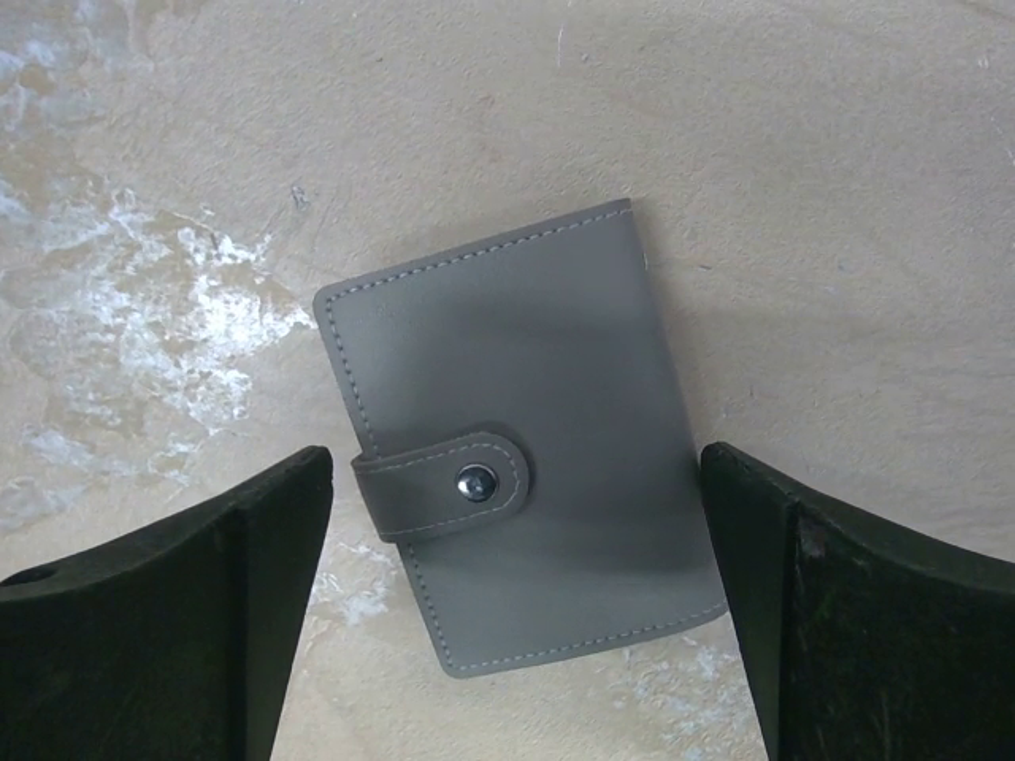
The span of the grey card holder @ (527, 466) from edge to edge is 8cm.
